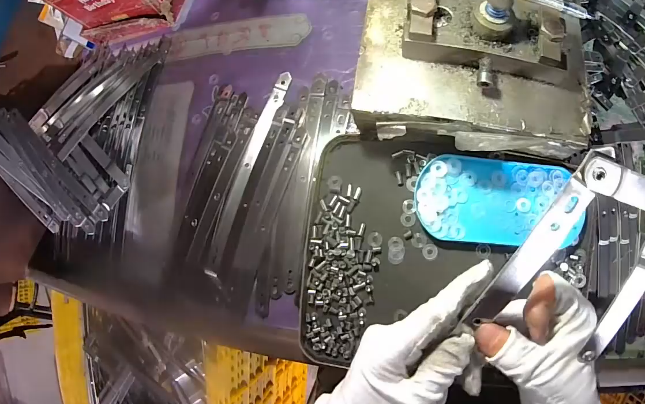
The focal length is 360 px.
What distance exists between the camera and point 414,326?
0.182m

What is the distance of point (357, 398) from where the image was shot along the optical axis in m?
0.190

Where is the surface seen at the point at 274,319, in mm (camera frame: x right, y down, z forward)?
(-56, 127, 376)

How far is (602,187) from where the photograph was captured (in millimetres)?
118

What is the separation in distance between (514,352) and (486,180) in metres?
0.158

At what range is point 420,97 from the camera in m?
0.235

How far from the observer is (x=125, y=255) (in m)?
0.433

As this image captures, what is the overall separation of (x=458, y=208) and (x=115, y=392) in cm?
72.9

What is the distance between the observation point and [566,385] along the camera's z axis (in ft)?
0.476

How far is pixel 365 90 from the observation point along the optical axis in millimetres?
245

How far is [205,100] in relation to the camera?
0.424 meters

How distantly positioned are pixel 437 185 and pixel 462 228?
0.136 ft

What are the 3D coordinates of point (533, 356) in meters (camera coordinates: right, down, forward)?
(0.112, 0.082, 0.153)

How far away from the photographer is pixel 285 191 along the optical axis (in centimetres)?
38.0

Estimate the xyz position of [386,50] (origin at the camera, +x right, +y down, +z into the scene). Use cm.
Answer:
(4.3, -11.3, 24.4)
